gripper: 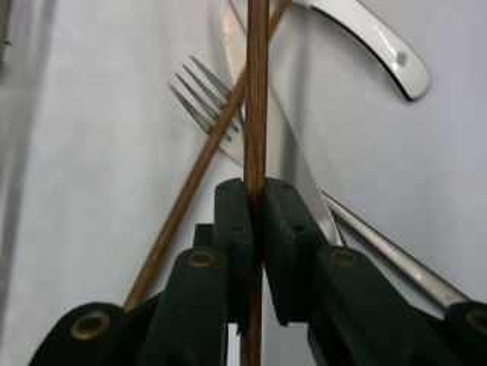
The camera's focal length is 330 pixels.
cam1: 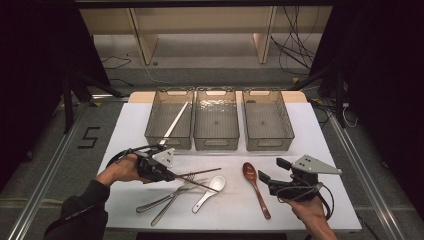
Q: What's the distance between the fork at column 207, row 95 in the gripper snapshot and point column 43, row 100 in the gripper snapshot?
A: Around 0.085 m.
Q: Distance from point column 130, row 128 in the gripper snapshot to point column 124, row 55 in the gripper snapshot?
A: roughly 0.040 m
